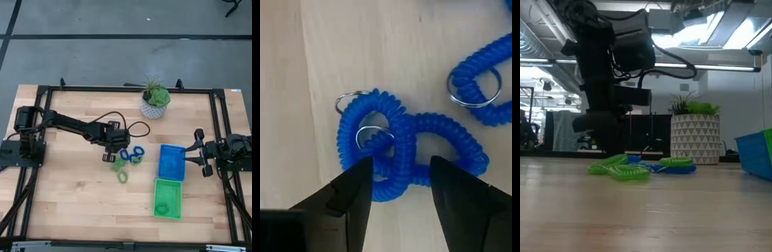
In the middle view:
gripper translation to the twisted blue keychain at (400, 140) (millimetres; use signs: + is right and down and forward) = (-1, -12, 6)
